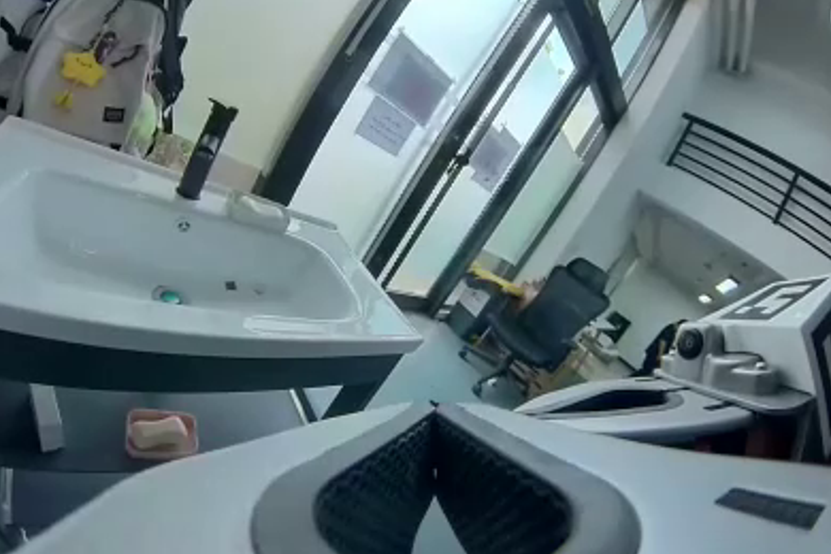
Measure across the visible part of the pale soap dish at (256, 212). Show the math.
True span ≈ 11.6 cm
Edges: (228, 202), (287, 222)
Apparent span = √((287 − 228)² + (222 − 202)²) = 62 px
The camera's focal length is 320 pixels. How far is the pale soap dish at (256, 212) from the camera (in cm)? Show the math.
Depth = focal length × true span / apparent span = 320 × 11.6 / 62 = 59.9 cm
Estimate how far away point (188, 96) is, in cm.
97.7
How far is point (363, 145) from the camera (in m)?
1.564
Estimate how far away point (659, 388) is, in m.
0.134
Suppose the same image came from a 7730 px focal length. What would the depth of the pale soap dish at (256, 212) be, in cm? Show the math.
Depth = focal length × true span / apparent span = 7730 × 11.6 / 62 = 1446.3 cm
